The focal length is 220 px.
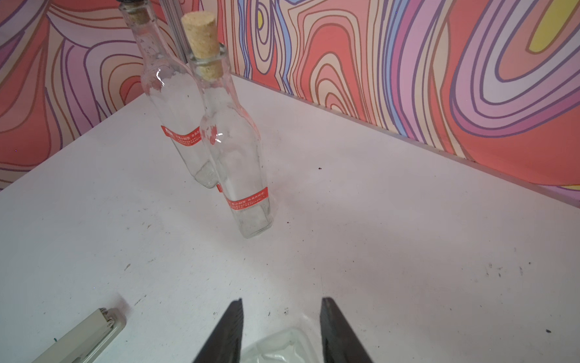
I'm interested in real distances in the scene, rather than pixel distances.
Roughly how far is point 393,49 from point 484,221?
325 millimetres

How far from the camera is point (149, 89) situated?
26.7 cm

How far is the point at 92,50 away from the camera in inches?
19.19

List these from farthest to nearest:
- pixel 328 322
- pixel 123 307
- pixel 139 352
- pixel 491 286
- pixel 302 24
pixel 302 24
pixel 491 286
pixel 123 307
pixel 139 352
pixel 328 322

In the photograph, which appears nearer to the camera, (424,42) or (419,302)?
(419,302)

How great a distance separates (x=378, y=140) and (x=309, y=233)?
25.5cm

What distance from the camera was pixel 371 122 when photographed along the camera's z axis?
0.533 m

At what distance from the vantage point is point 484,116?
1.363 feet

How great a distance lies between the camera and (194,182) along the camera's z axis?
0.417 meters

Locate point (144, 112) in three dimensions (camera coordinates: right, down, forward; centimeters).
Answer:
(-35.5, -15.5, 52.7)

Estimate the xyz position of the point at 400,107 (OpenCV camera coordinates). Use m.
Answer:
(0.235, -0.148, 0.480)

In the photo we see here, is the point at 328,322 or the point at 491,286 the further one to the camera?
the point at 491,286

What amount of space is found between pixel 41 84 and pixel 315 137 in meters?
0.574

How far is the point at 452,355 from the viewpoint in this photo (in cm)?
27.6

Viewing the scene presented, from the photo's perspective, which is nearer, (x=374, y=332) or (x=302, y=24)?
(x=374, y=332)

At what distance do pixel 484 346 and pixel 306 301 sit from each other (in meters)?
0.229

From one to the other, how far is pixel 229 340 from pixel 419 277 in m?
0.342

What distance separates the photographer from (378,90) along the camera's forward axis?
1.581 ft

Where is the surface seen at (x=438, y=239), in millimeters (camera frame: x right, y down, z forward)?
(240, 87, 360)

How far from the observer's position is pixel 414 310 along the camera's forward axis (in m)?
0.303

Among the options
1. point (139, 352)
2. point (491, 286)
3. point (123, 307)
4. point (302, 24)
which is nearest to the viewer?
point (139, 352)

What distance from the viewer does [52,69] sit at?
442 millimetres

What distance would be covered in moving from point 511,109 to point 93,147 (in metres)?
0.812
